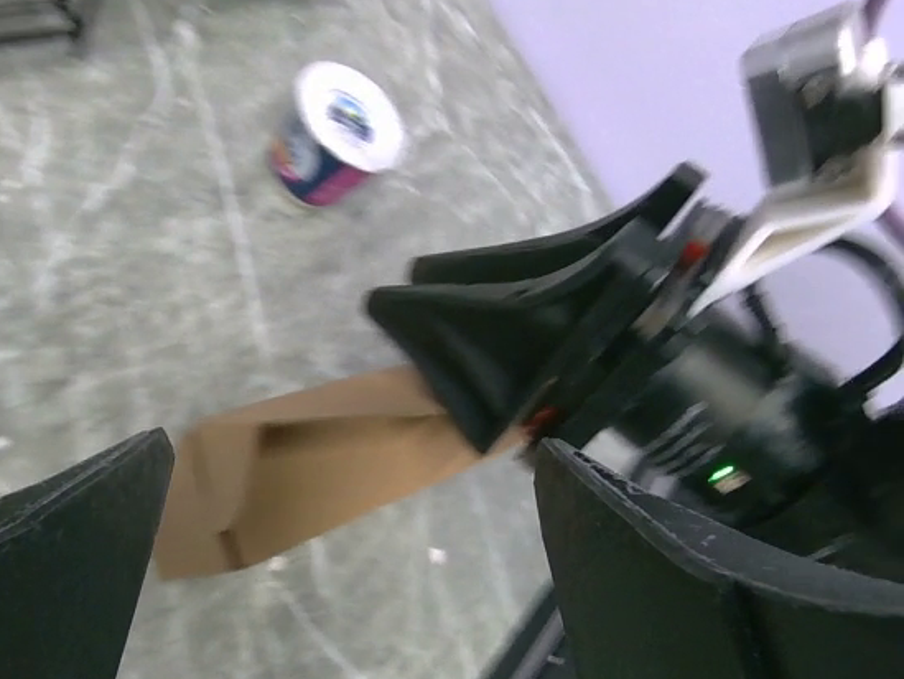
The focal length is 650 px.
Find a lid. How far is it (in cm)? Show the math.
Position in the image: (346, 111)
Endpoints: (304, 69), (397, 162)
Size in pixels = sqrt((397 - 304)^2 + (162 - 69)^2) = 132 px
Actual size ≈ 7.4 cm
Distance from the camera = focal length * actual size / size in pixels = 650 * 7.4 / 132 = 36.4 cm
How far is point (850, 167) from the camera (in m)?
0.156
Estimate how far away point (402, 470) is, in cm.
26.9
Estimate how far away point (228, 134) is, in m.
0.402
